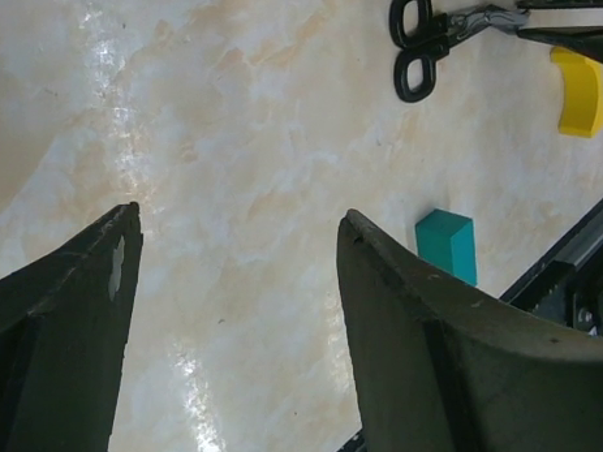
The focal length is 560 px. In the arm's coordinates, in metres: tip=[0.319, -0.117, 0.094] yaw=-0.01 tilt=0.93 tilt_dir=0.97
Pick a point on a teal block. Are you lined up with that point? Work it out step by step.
Teal block: at (446, 229)
Where the gripper would land if lowered vertically: (106, 177)
Gap right in the picture ≈ 0.213 m
Gap up in the picture ≈ -0.054 m
Picture right, in the arm's axes = (cos(yaw), sin(yaw)) = (cos(-0.01), sin(-0.01)) = (1.000, -0.010)
Picture up, in the arm's axes = (-sin(yaw), cos(yaw)) = (0.010, 1.000)
Move = gap right × picture right + gap up × picture up = 0.213 × (1.000, -0.010) + (-0.054) × (0.010, 1.000) = (0.212, -0.056) m
New position = tip + move = (0.319, -0.117) + (0.212, -0.056) = (0.531, -0.173) m
Length of the move = √(0.212² + (-0.056)²) = 0.219 m
Lined up (within 0.02 m)? 0.219 ≥ 0.02, so no
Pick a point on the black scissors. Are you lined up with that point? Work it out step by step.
Black scissors: at (442, 30)
Where the gripper would land if lowered vertically: (106, 177)
Gap right in the picture ≈ 0.206 m
Gap up in the picture ≈ 0.064 m
Picture right, in the arm's axes = (cos(yaw), sin(yaw)) = (cos(-0.01), sin(-0.01)) = (1.000, -0.010)
Picture up, in the arm's axes = (-sin(yaw), cos(yaw)) = (0.010, 1.000)
Move = gap right × picture right + gap up × picture up = 0.206 × (1.000, -0.010) + 0.064 × (0.010, 1.000) = (0.207, 0.062) m
New position = tip + move = (0.319, -0.117) + (0.207, 0.062) = (0.526, -0.055) m
Length of the move = √(0.207² + 0.062²) = 0.216 m
Lined up (within 0.02 m)? 0.216 ≥ 0.02, so no
